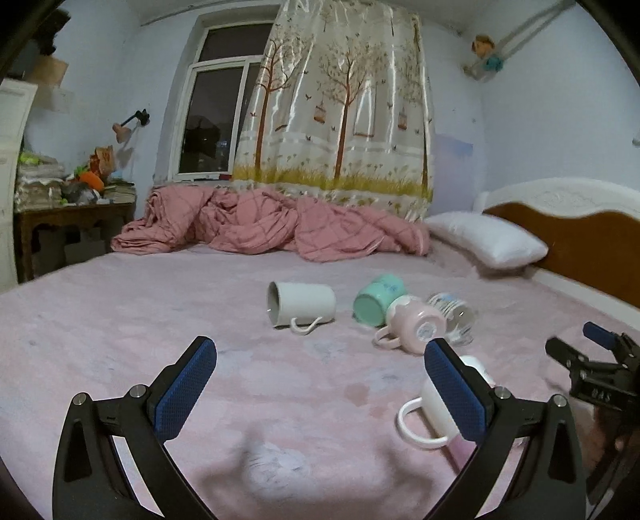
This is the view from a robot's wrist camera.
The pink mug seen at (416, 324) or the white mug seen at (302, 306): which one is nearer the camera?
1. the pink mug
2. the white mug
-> 1.
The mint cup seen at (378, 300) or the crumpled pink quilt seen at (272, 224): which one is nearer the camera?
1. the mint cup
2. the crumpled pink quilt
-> 1.
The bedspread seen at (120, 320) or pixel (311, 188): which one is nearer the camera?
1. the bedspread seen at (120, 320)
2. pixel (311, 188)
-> 1.
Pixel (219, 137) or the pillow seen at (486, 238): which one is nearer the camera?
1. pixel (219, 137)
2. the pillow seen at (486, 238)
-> 2.
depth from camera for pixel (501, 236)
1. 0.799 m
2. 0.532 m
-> 1.
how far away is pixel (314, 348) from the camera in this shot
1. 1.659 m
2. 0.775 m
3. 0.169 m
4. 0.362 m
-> 4.
